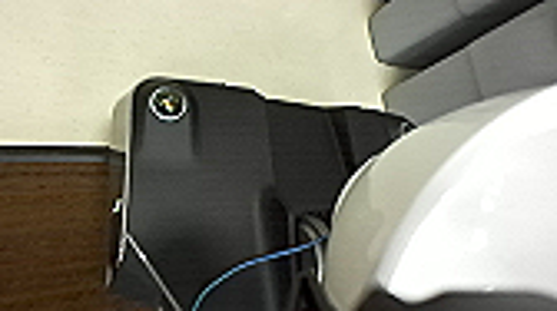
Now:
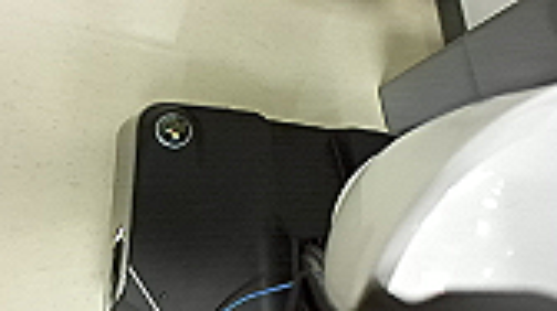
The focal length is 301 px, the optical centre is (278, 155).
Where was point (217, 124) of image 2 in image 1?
[212, 98]
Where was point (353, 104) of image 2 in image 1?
[349, 85]
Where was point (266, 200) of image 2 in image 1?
[263, 173]
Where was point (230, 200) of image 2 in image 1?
[226, 173]
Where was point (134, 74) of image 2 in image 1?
[128, 52]
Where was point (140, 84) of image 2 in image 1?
[135, 62]
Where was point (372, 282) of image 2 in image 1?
on the gripper
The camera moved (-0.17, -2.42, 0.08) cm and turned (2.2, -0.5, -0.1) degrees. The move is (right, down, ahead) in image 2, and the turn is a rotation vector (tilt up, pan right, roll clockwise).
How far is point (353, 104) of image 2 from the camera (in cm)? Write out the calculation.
In image 1: (349, 85)
Lens distortion: small
Without the rotation = (349, 85) rotated by (-2.2, 0.5, 0.1) degrees = (351, 97)
Parallax in y = 97 - 104 = -7 px, too small to triangulate
Estimated depth ≈ 105.2 cm
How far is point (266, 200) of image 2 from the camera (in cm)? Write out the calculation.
In image 1: (263, 173)
Lens distortion: small
Without the rotation = (263, 173) rotated by (-2.2, 0.5, 0.1) degrees = (266, 185)
Parallax in y = 185 - 200 = -15 px
Pixels from centre = 185 - 155 = 30 px
Depth = (focal length · move down - pixels from centre · move ahead) / parallax = (301 · (-2.42) - 30 · 0.08) / (-15) = (-728.42 - 2.4) / (-15) = -730.82 / (-15) = 48.7 cm
